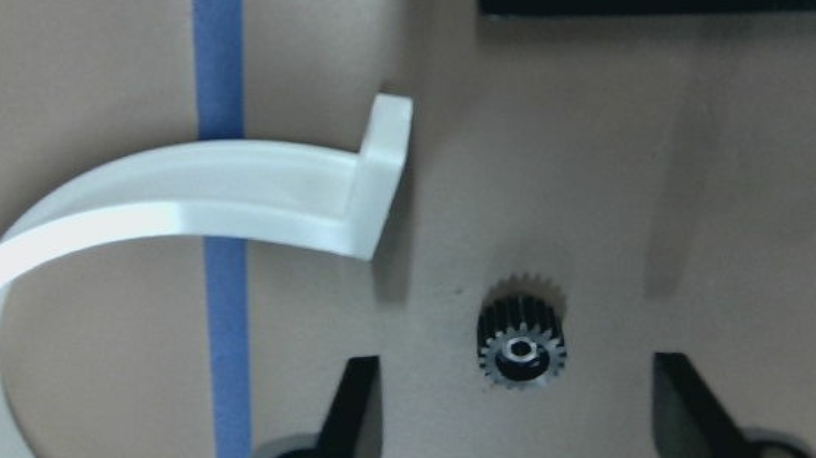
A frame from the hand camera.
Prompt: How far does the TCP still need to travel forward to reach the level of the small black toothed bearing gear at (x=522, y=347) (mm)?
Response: I'd say 6 mm.

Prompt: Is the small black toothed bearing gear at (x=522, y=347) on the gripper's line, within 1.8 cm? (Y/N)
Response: Y.

